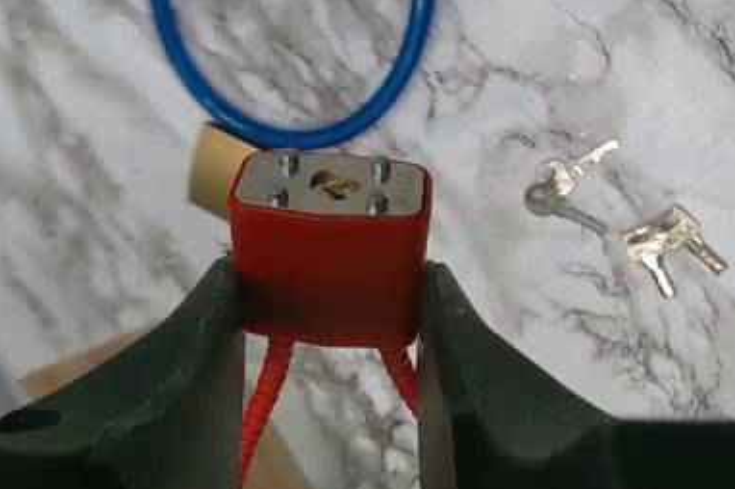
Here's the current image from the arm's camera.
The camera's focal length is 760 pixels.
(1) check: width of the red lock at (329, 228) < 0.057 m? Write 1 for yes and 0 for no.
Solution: 1
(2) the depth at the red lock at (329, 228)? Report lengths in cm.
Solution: Depth: 12.1 cm.
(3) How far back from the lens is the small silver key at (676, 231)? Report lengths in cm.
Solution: Approximately 37.3 cm.
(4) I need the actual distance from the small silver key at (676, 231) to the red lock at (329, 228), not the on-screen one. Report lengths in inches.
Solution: Approximately 11.7 in.
